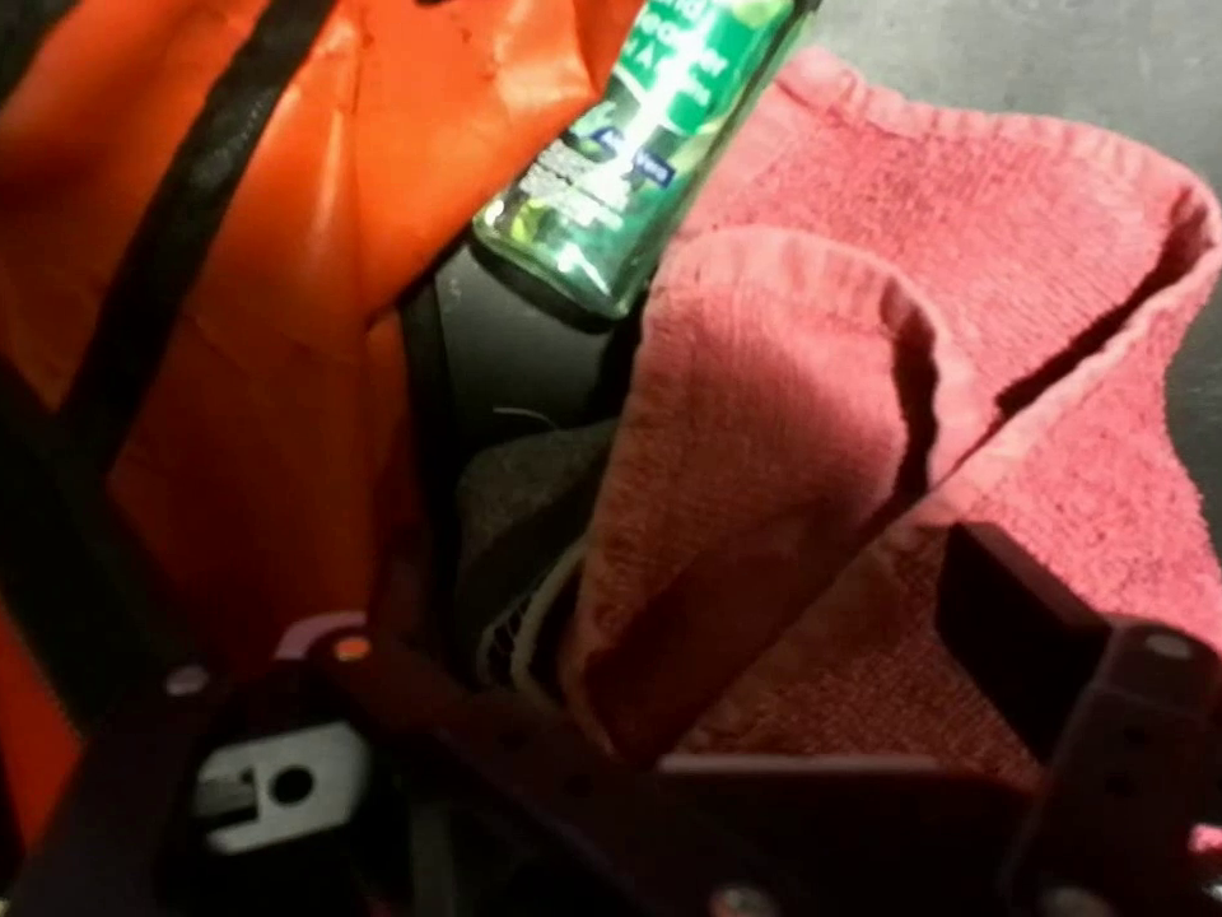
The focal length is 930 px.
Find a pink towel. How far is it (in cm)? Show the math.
Position in the image: (934, 284)
Endpoints: (633, 381), (1202, 522)
Span in pixels = √((1202 - 633)² + (522 - 381)²) = 586 px
Actual span ≈ 11.3 cm
Depth = focal length × actual span / span in pixels = 930 × 11.3 / 586 = 17.9 cm
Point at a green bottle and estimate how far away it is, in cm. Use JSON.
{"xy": [583, 218], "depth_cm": 19.3}
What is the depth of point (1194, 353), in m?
0.21
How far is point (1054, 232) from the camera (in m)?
0.18
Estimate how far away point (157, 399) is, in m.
0.18
